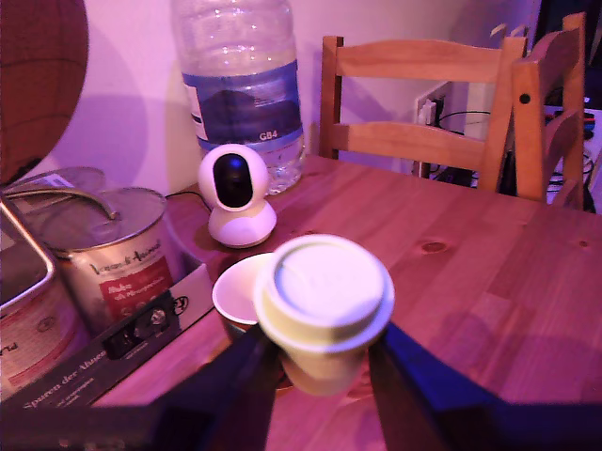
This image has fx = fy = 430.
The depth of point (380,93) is 104 cm.
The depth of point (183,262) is 40 cm.
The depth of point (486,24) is 142 cm.
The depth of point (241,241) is 49 cm.
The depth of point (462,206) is 54 cm.
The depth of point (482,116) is 134 cm.
